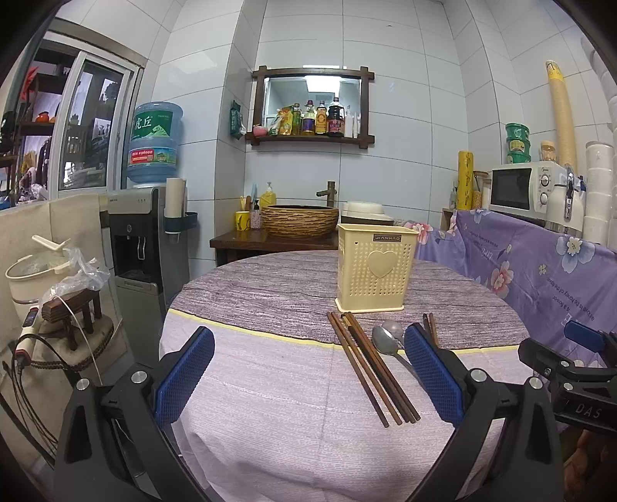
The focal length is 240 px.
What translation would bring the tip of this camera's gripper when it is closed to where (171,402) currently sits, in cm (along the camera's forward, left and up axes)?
(-6.9, 4.8, -1.6)

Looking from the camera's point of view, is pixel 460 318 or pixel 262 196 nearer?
pixel 460 318

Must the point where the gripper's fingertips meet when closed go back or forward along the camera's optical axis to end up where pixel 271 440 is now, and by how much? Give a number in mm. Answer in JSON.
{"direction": "forward", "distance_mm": 37}

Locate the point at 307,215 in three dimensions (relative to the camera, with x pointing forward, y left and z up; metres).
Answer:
(1.001, 0.009, 0.186)

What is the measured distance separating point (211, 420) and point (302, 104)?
153.5cm

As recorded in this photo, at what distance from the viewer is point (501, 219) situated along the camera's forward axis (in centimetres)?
76.0

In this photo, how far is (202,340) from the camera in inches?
3.71

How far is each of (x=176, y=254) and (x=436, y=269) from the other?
42.72 inches

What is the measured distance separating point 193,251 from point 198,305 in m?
0.805

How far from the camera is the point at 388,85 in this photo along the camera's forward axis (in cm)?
116.0

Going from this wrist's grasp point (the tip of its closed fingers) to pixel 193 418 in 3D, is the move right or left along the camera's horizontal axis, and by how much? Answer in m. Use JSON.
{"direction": "left", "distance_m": 0.116}

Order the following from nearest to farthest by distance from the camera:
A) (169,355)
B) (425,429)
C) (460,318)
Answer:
(169,355) → (425,429) → (460,318)

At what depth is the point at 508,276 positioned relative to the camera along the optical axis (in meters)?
0.644

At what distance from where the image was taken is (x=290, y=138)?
1.235 metres

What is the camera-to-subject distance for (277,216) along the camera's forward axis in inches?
40.35

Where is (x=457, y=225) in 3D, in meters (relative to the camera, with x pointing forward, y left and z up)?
(1.117, -0.821, 0.186)

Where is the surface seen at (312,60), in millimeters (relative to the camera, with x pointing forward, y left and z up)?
(1149, -21, 1307)

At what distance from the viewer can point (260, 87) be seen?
3.939 ft

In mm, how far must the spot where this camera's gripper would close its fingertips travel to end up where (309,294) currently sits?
367

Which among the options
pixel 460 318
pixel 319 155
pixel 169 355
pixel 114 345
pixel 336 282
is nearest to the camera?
pixel 169 355

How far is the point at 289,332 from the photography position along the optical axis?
1.165 ft

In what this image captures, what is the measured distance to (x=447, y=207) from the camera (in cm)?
133.5

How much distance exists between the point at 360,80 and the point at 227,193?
3.526 feet

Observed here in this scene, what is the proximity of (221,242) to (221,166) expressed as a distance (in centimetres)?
38.9

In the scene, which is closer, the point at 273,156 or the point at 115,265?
the point at 115,265

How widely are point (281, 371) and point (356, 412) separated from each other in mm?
106
